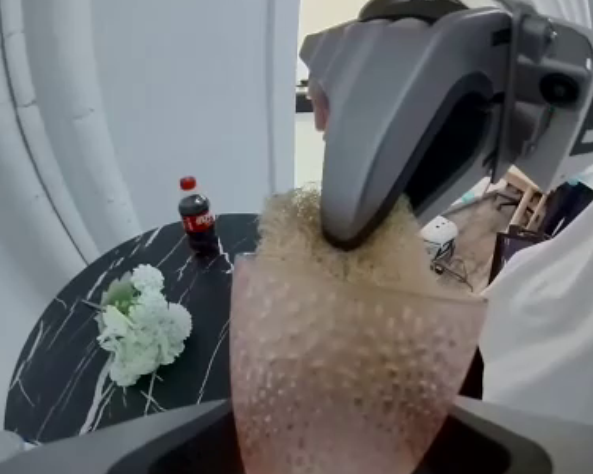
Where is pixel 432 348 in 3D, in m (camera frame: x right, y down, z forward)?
(0.033, 0.027, 0.048)

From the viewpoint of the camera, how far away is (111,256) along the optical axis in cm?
50.0

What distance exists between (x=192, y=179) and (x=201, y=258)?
0.530ft

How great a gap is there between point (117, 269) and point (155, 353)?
0.28 meters

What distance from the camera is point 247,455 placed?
0.183ft

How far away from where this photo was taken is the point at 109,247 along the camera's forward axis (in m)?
0.58

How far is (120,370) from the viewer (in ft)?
0.82

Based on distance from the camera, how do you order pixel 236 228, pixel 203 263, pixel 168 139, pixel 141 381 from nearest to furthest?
pixel 141 381
pixel 203 263
pixel 236 228
pixel 168 139

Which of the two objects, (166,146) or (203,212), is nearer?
(203,212)

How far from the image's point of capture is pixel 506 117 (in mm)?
82

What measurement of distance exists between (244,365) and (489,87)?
0.416 feet

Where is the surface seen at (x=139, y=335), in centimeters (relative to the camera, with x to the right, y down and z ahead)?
(-20.9, 12.0, 26.9)

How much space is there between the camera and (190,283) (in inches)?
17.03

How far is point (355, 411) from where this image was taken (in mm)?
49

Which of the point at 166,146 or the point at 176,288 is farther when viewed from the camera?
the point at 166,146

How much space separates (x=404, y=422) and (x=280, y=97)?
98.1 centimetres

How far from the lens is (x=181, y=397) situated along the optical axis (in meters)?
0.27

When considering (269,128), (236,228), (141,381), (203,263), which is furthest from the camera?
(269,128)

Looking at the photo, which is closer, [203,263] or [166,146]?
[203,263]

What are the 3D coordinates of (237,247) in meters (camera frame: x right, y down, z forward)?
(-0.128, 0.021, 0.521)

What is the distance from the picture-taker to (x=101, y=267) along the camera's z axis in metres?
0.47

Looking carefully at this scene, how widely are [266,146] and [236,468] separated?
3.210ft

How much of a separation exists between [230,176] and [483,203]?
2.78 metres
